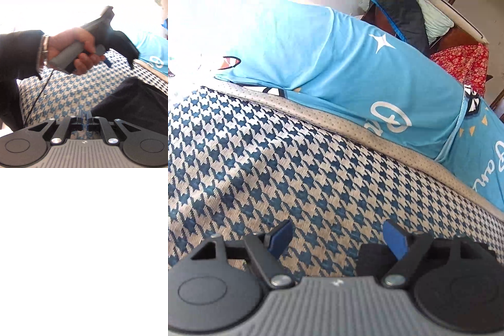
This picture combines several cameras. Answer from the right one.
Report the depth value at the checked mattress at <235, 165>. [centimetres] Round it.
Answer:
20 centimetres
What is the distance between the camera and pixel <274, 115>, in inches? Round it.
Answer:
11 inches
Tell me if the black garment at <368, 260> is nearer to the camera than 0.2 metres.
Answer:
Yes
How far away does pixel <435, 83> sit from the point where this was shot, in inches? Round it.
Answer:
11 inches
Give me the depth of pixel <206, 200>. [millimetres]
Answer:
158 millimetres
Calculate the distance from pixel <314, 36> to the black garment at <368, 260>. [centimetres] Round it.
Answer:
32 centimetres
